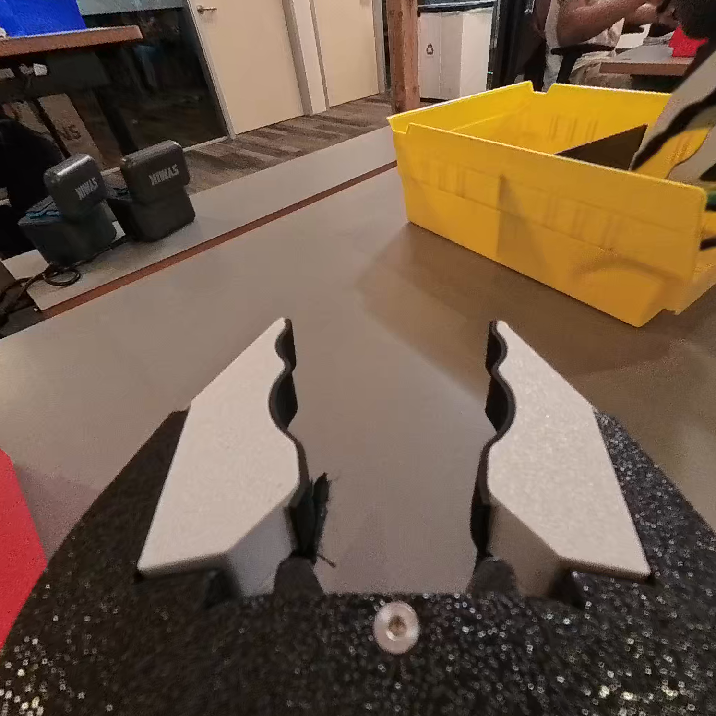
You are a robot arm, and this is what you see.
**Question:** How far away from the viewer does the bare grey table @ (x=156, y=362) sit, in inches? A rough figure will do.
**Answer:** 12 in

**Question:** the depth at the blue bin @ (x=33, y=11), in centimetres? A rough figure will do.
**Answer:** 137 cm

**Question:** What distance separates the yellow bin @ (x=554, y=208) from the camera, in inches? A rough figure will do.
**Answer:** 10 in

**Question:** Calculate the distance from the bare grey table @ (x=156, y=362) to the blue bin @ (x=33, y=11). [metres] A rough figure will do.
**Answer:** 1.81 m

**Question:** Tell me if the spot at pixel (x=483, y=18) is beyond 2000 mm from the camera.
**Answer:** yes

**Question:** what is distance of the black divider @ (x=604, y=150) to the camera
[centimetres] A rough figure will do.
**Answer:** 34 cm

